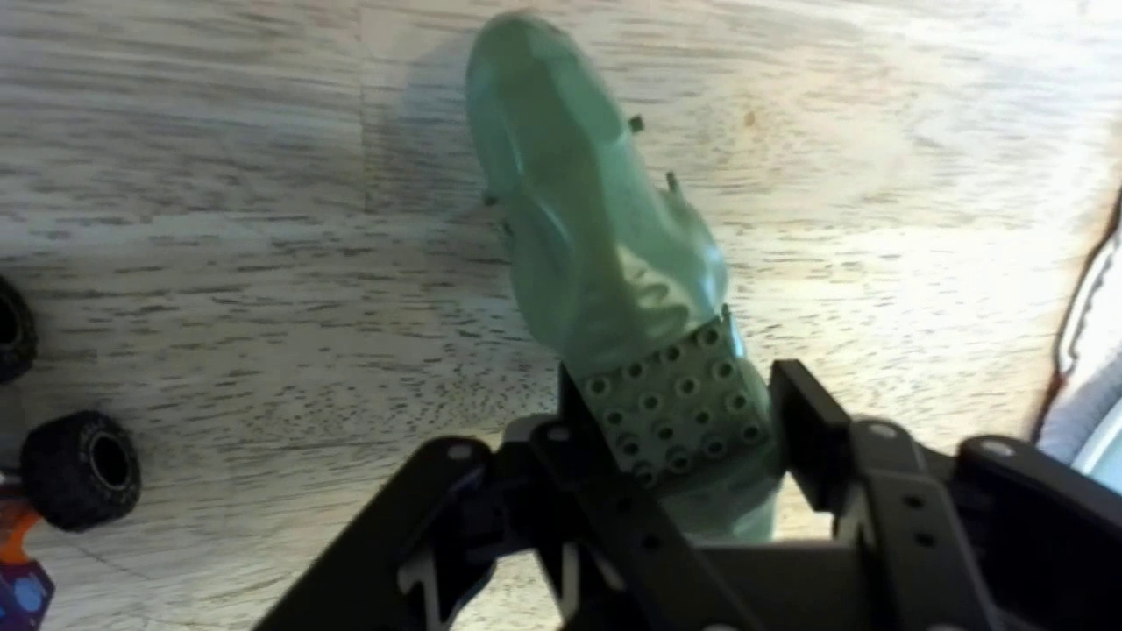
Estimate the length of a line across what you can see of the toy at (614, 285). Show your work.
True span ~ 4.1 cm
Opposite edges: (529, 329), (712, 237)
Apparent span = sqrt((712 - 529)**2 + (329 - 237)**2) = 205 px
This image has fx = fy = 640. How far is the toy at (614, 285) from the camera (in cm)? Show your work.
Distance from the camera = focal length * true span / apparent span = 640 * 4.1 / 205 = 12.8 cm
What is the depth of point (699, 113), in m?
0.169
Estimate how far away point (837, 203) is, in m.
0.191
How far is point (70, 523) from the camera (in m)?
0.145
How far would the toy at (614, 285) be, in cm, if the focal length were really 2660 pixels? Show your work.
Distance from the camera = focal length * true span / apparent span = 2660 * 4.1 / 205 = 53.2 cm
